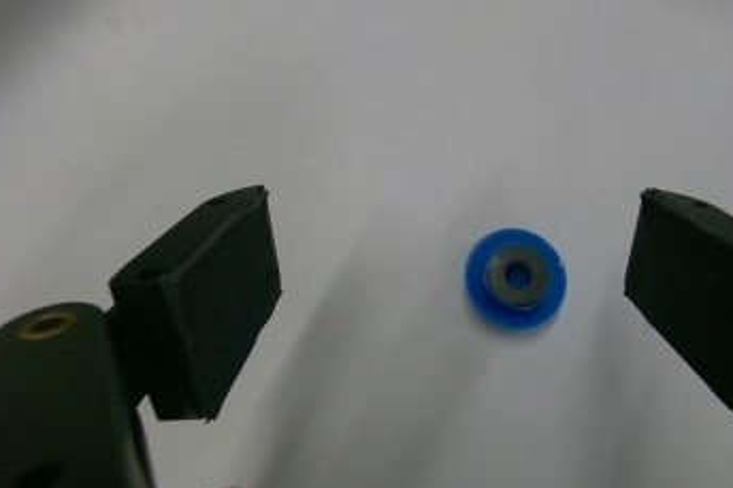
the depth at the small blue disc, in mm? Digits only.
132

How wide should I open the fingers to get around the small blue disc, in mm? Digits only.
29

